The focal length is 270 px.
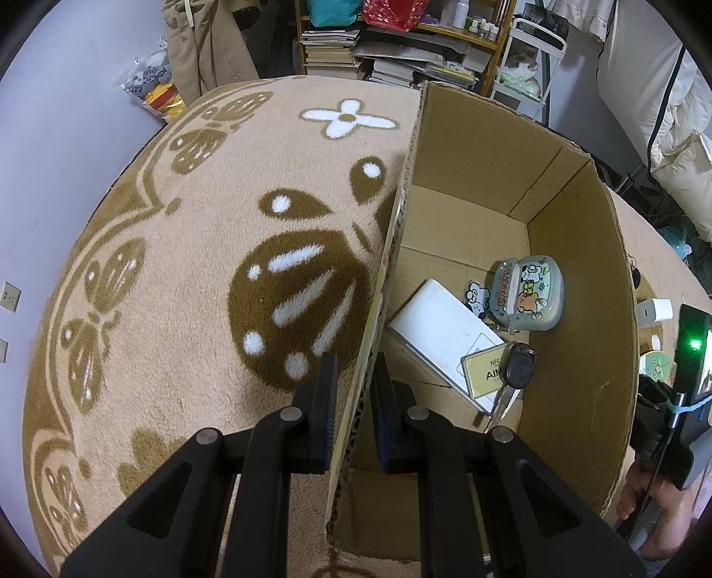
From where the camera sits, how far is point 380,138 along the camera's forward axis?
26.5cm

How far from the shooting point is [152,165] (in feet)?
0.911

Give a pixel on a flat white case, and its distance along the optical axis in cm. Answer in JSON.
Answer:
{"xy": [441, 329], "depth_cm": 18.0}

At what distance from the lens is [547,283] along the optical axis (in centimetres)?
15.4

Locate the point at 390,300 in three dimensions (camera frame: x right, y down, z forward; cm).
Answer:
(2.8, 0.7, 19.5)

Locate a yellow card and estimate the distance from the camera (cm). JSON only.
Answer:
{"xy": [483, 376], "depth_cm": 16.5}

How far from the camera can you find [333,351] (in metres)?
0.185

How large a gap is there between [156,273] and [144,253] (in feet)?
0.122

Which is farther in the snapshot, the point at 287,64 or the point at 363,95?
the point at 287,64

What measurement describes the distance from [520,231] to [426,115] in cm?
14.5

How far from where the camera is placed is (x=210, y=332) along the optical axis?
186mm

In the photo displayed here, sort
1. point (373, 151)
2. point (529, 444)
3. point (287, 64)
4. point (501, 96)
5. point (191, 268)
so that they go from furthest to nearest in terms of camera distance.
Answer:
point (287, 64) > point (501, 96) > point (373, 151) > point (191, 268) > point (529, 444)

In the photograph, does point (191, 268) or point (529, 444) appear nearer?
point (529, 444)

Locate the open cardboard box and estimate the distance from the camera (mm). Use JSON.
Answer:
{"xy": [579, 311], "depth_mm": 140}

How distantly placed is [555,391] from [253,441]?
18.8 centimetres

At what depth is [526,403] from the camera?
0.171 m

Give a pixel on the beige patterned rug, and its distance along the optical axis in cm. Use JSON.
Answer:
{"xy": [200, 267], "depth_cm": 20.6}

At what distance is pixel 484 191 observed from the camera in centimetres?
21.3

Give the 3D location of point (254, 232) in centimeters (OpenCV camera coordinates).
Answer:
(-8.1, -4.9, 21.6)

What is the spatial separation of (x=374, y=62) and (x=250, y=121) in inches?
30.18

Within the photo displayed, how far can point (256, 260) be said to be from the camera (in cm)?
20.7

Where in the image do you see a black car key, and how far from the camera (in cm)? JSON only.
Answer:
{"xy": [519, 367], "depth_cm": 15.7}

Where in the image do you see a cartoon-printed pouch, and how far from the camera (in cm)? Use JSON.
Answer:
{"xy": [530, 294], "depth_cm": 16.3}
